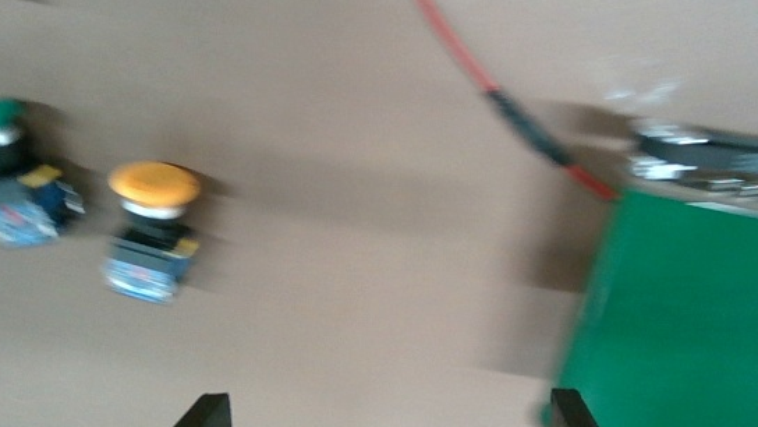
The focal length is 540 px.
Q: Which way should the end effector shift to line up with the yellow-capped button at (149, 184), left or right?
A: left
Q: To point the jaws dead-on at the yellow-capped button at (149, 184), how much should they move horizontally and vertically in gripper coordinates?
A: left 143 mm / up 58 mm
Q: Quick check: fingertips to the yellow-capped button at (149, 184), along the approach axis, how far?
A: 136 mm
